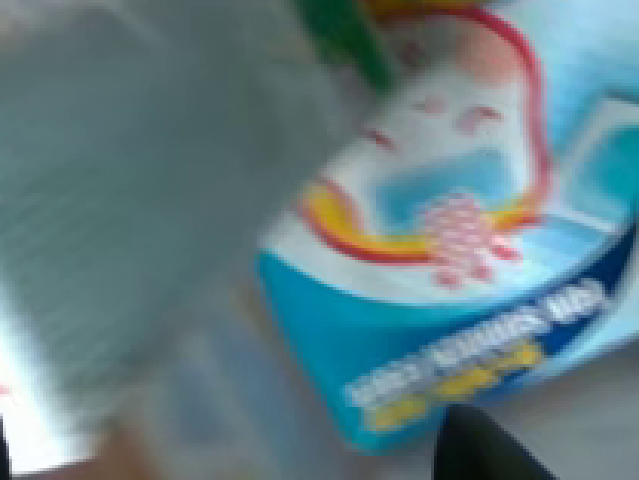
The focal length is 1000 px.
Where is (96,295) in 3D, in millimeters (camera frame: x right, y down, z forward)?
(-28, 7, 122)

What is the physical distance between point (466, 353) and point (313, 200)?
5.0 centimetres

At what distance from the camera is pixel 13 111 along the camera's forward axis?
11.5 centimetres

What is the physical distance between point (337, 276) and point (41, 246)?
12.0 centimetres

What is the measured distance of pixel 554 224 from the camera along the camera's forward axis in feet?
0.738

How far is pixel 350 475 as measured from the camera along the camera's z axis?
0.765ft

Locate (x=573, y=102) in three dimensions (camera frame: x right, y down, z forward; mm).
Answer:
(54, -30, 216)

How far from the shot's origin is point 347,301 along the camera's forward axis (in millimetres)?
231

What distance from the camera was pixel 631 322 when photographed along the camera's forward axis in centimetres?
23.2

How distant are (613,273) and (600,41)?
2.05 inches

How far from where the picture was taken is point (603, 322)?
23.2 centimetres

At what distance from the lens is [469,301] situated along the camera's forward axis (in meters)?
0.231

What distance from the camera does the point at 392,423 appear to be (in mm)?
240

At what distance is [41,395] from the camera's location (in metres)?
0.112

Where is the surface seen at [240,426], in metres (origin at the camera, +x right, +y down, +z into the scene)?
(-0.019, 0.043, 0.238)

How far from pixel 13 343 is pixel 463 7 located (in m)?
0.132
